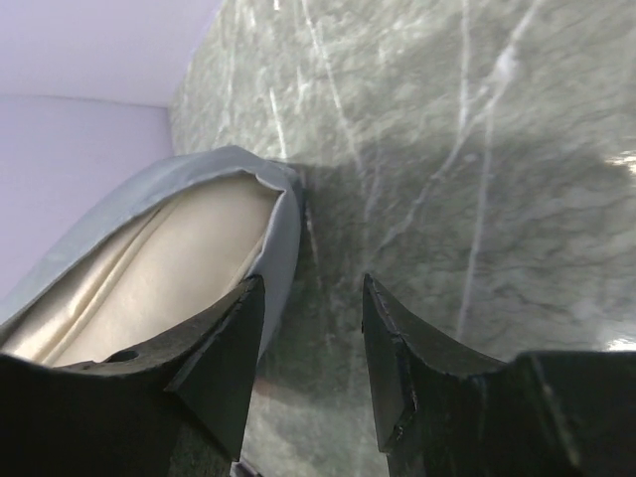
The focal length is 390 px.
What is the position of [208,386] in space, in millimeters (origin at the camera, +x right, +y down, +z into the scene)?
(-25, 31, 81)

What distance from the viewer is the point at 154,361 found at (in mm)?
69

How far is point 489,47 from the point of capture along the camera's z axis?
226mm

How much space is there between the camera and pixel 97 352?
141 mm

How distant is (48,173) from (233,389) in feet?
2.77

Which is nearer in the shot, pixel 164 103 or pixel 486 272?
pixel 486 272

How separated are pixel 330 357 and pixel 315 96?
10.35 inches

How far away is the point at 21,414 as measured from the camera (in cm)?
3.7

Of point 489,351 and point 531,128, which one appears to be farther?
point 489,351

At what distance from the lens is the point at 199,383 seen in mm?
76

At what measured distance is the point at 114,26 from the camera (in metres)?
0.56

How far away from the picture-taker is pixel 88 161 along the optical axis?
79.0 centimetres

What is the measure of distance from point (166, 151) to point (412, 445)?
923 millimetres

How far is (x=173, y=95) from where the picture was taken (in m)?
0.80

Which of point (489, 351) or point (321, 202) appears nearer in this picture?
point (489, 351)

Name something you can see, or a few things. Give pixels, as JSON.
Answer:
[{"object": "pillow", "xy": [149, 288]}]

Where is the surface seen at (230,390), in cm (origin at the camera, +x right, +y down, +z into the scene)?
(-2.4, 3.9, 9.8)

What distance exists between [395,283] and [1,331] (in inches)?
9.62
